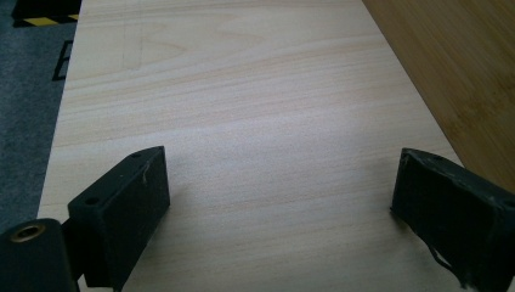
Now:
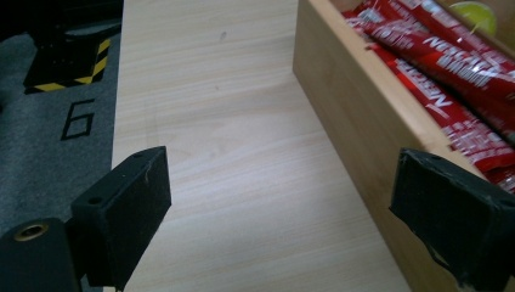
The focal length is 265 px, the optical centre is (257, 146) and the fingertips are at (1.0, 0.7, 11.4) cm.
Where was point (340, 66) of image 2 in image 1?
out of view
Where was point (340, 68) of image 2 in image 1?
out of view
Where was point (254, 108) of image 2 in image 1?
[281, 1]
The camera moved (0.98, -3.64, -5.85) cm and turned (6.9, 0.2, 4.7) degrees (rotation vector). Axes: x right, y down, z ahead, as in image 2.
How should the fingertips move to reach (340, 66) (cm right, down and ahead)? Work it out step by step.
Match in image 1: out of view, so can't triangulate
Estimated depth ≈ 15.9 cm
Right of the camera = (x − centre x) × depth / focal length = (340 − 257) × 15.9 / 265 = 5.0 cm
Down from the camera = (y − centre y) × depth / focal length = (66 − 146) × 15.9 / 265 = -4.8 cm
From the fingertips = (right, down, depth) − fingertips = (5.0, -4.8, 15.9) − (1.0, 0.7, 11.4) = (4.0, -5.5, 4.5) cm
Is that point where the fingertips would close? no
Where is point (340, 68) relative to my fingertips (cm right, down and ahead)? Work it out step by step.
Match in image 1: out of view, so can't triangulate
Estimated depth ≈ 16.0 cm
Right of the camera = (x − centre x) × depth / focal length = (340 − 257) × 16.0 / 265 = 5.0 cm
Down from the camera = (y − centre y) × depth / focal length = (68 − 146) × 16.0 / 265 = -4.7 cm
From the fingertips = (right, down, depth) − fingertips = (5.0, -4.7, 16.0) − (1.0, 0.7, 11.4) = (4.0, -5.4, 4.6) cm
Is that point where the fingertips would close? no
